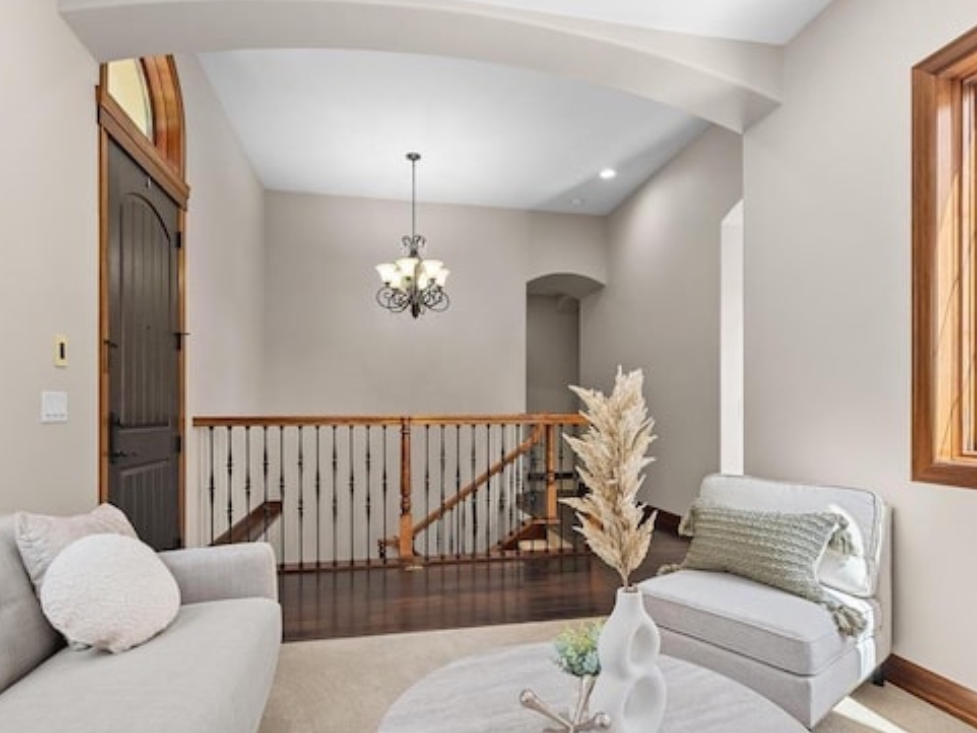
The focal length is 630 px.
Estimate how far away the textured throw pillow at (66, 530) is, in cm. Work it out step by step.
Endpoints: (22, 565), (124, 513)
Physical size ≈ 31.5 cm
Apparent size = √((124 − 22)² + (565 − 513)²) = 114 px
Distance = focal length × physical size / apparent size = 630 × 31.5 / 114 = 174.1 cm
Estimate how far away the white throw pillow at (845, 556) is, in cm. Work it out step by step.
Endpoints: (843, 508), (843, 592)
Physical size ≈ 32.1 cm
Apparent size = 592 − 508 = 84 px
Distance = focal length × physical size / apparent size = 630 × 32.1 / 84 = 240.8 cm
